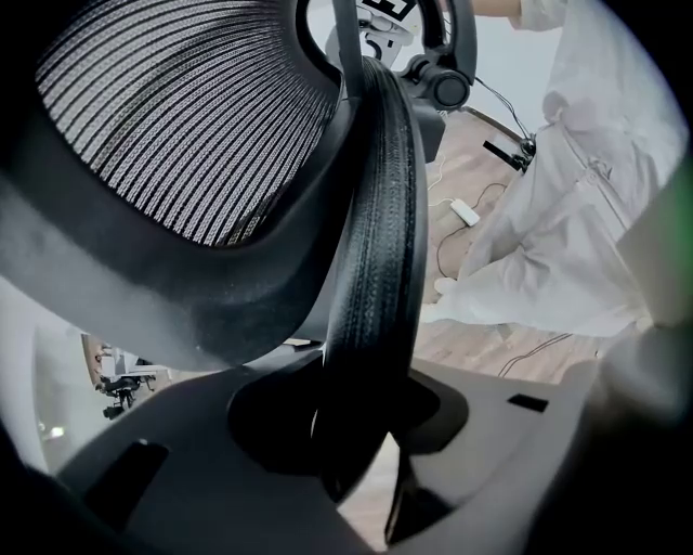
**Question:** How far from the camera would you say the surface at (448, 241) is?
**Answer:** 36.8 in

**Question:** What's the distance to the surface at (452, 168) from the camera position?
**Answer:** 41.9 in

**Question:** Distance from camera to the surface at (429, 353): does it exceed 10 in?
**Answer:** yes

**Question:** I'm wondering how far the surface at (448, 241) is from the surface at (479, 343).
**Answer:** 25.1 in

**Question:** How much extra distance from the camera does the surface at (470, 153) have compared with the surface at (437, 323)?
**Answer:** 9.2 in

